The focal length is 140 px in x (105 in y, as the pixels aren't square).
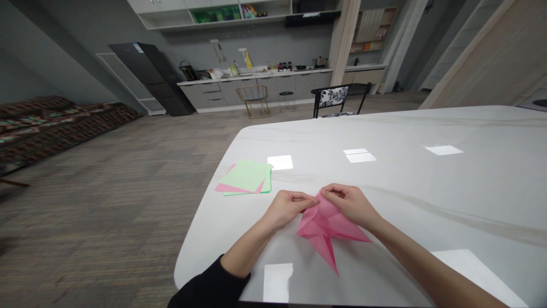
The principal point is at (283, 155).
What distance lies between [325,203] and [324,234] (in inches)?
3.05

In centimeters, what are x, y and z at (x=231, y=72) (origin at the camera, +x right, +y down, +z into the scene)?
(-118.8, -251.6, 309.6)

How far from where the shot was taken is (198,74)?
10.098ft

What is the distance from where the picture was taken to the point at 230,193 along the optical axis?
16.39 inches

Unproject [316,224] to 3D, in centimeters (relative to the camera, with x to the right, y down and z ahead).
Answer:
(7.0, 19.5, 28.9)

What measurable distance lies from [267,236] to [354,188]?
199 millimetres

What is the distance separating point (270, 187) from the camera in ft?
1.387

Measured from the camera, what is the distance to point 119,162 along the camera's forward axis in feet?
6.203

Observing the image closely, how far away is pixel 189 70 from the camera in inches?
115.01

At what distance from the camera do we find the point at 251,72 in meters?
3.039

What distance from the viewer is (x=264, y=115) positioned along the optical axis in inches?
114.98

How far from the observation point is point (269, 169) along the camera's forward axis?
48.7 cm

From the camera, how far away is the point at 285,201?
0.886ft

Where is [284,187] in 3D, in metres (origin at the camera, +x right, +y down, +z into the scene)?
(0.002, 0.126, 0.405)

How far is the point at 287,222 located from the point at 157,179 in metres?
1.927
